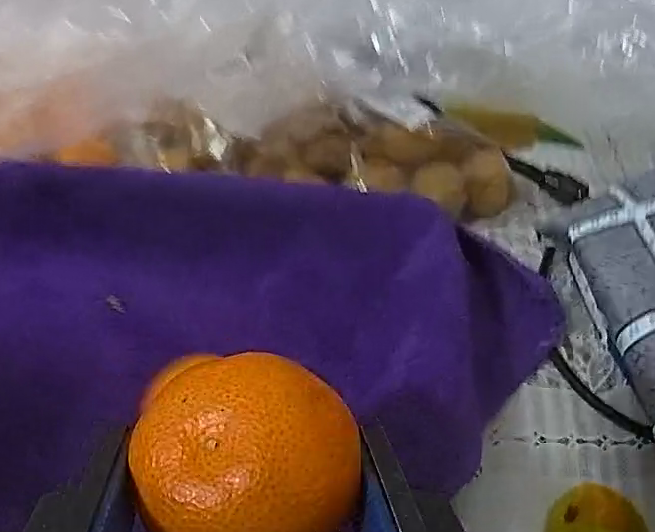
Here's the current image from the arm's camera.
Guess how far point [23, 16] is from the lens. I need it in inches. 9.2
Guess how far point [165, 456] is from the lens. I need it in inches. 3.8
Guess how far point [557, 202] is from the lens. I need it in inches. 10.0
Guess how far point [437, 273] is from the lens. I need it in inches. 7.3
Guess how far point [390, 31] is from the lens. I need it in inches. 7.1
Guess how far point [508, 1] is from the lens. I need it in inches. 6.9
